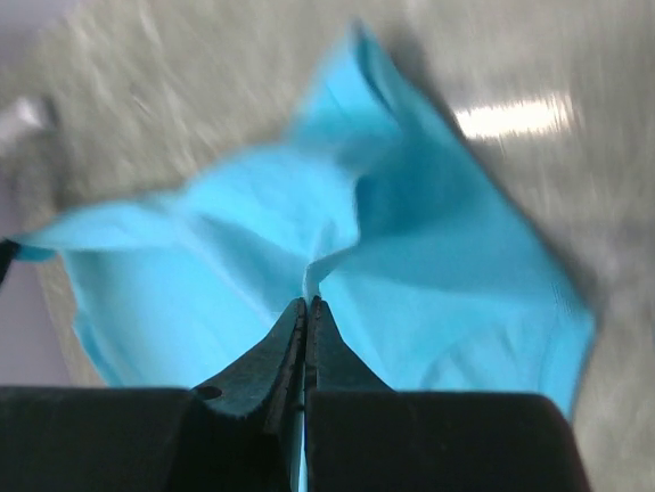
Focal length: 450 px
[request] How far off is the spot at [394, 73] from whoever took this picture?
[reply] About 194 mm from the camera.
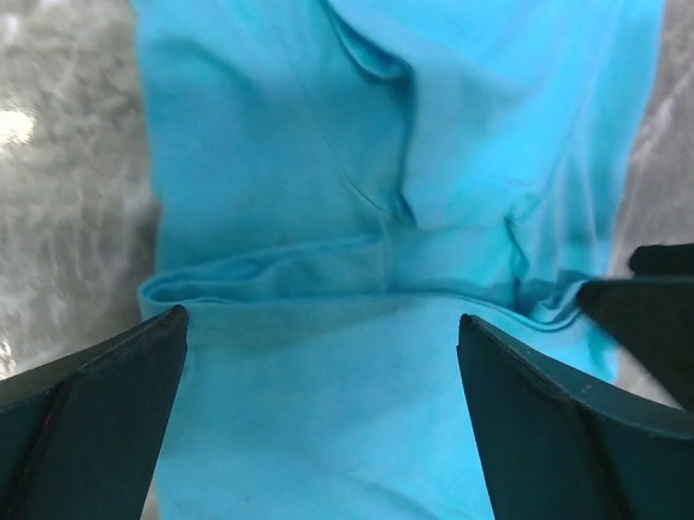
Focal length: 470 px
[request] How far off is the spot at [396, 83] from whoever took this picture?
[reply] About 176 mm from the camera.
